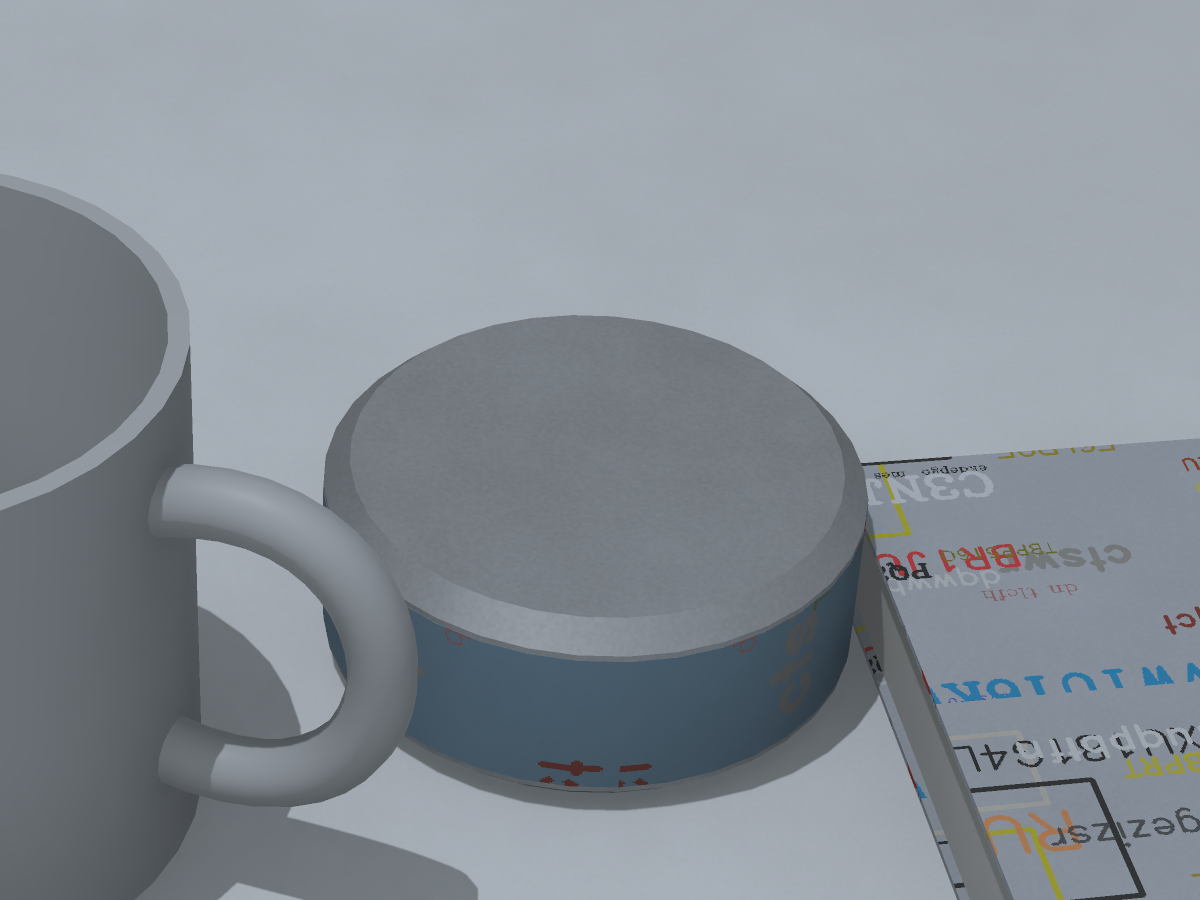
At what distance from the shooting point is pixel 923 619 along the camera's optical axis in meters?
0.499

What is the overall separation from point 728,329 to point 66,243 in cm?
15.9

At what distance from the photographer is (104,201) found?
61.6 centimetres

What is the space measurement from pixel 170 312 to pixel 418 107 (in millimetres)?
210

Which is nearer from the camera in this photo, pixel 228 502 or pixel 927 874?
pixel 228 502

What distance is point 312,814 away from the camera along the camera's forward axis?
0.487m

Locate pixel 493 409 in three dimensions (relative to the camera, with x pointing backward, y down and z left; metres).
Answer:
(-0.512, -0.006, 0.017)

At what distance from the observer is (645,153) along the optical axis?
640 mm

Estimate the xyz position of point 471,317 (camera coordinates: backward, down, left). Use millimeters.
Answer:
(-592, -24, 23)

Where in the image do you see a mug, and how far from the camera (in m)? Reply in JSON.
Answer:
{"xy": [131, 574], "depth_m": 0.436}

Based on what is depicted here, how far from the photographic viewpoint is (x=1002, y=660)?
49.2 cm

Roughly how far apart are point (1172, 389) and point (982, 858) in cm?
14.3

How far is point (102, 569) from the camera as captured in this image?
43.0 cm

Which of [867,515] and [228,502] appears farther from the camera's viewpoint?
[867,515]

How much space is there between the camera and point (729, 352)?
527 mm

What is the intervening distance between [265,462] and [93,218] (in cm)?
9.8

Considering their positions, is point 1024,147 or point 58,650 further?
point 1024,147

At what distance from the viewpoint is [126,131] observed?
2.089 feet
